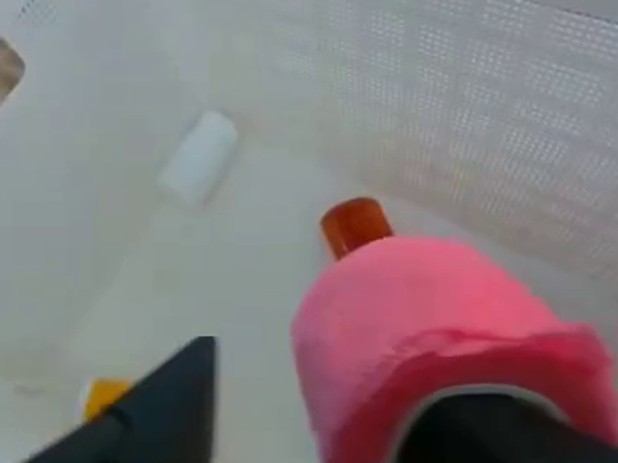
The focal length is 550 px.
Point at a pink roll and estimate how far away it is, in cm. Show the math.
Location: (448, 377)
Edge pixels: (320, 457), (545, 308)
Span in the image = sqrt((545 - 320)^2 + (457 - 308)^2) = 270 px
Real span ≈ 4.4 cm
Distance from the camera = focal length * real span / span in the image = 550 * 4.4 / 270 = 9.0 cm
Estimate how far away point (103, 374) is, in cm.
39.7
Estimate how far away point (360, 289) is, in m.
0.100
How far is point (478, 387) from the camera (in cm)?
8.1
